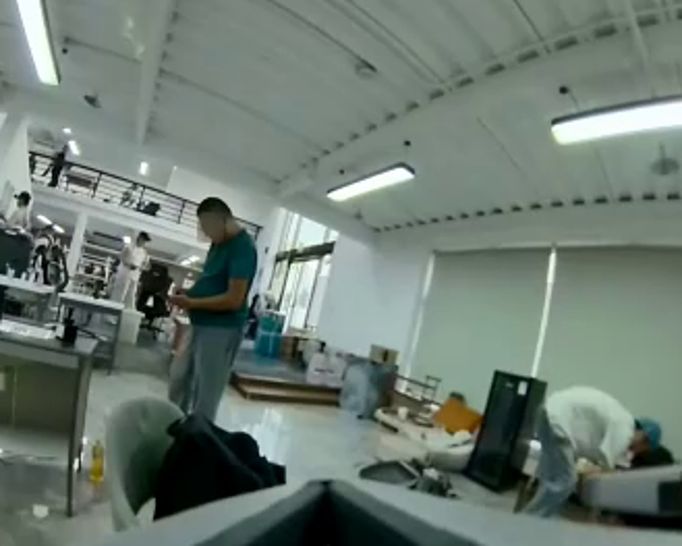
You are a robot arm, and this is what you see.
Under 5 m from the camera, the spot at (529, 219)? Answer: yes
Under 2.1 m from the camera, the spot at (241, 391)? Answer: no
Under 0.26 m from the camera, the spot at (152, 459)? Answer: no
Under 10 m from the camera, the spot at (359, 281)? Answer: yes
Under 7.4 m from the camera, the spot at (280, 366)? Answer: yes
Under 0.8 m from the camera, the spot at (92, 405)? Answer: no
